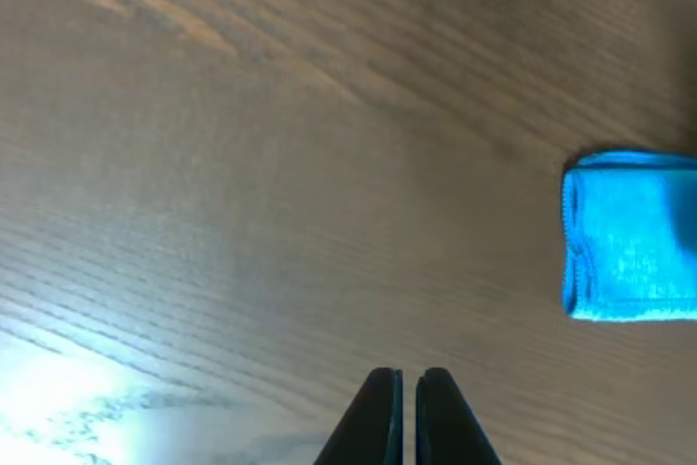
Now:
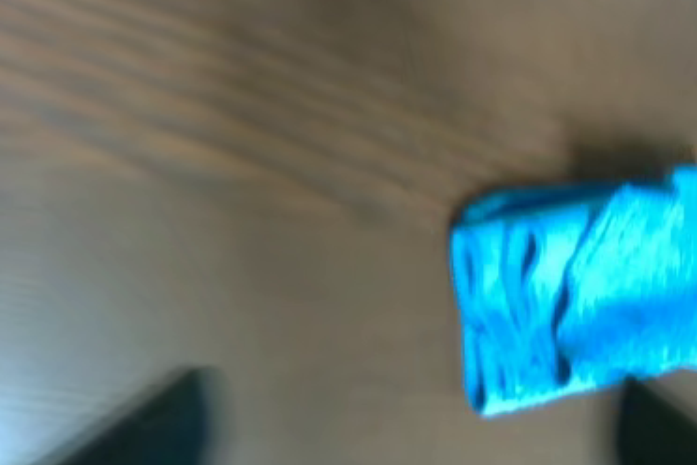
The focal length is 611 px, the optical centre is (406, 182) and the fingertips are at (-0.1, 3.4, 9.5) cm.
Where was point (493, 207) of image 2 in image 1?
[601, 160]
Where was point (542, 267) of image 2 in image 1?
[631, 214]
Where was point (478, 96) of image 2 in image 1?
[601, 76]
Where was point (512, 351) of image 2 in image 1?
[600, 272]
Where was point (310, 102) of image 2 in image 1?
[473, 63]
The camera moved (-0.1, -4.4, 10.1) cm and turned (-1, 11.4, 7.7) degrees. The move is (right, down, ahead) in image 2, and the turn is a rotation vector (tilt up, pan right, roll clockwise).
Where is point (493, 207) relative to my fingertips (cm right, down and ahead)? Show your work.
Same point in image 1: (601, 160)
Lens distortion: small
Corrected for the turn = (601, 160) rotated by (1, -11.4, -7.7) degrees = (469, 133)
Shift in y = 133 − 207 = -74 px
Pixels from centre = 133 − 182 = -49 px
Depth = (focal length × move down − pixels from centre × move ahead) / shift = (611 × (-4.4) − (-49) × 10.1) / (-74) = (-2688.4 − (-494.9)) / (-74) = -2193.5 / (-74) = 29.6 cm
Right of the camera = (x − centre x) × depth / focal length = (493 − 406) × 29.6 / 611 = 4.2 cm
Down from the camera = (y − centre y) × depth / focal length = (207 − 182) × 29.6 / 611 = 1.2 cm
Offset = (right, down, depth) − fingertips = (4.2, 1.2, 29.6) − (-0.1, 3.4, 9.5) = (4.3, -2.2, 20.1) cm
Would closing now pinch that exact spot? no
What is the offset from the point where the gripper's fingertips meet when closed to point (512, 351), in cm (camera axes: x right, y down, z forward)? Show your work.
Same point in image 1: (600, 272)
Lens distortion: small
Corrected for the turn = (600, 272) rotated by (1, -11.4, -7.7) degrees = (482, 240)
Shift in y = 240 − 351 = -111 px
Pixels from centre = 240 − 182 = 58 px
Depth = (focal length × move down − pixels from centre × move ahead) / shift = (611 × (-4.4) − 58 × 10.1) / (-111) = (-2688.4 − 585.8) / (-111) = -3274.2 / (-111) = 29.5 cm
Right of the camera = (x − centre x) × depth / focal length = (512 − 406) × 29.5 / 611 = 5.1 cm
Down from the camera = (y − centre y) × depth / focal length = (351 − 182) × 29.5 / 611 = 8.2 cm
Offset = (right, down, depth) − fingertips = (5.1, 8.2, 29.5) − (-0.1, 3.4, 9.5) = (5.2, 4.8, 20.0) cm
Would closing now pinch that exact spot? no
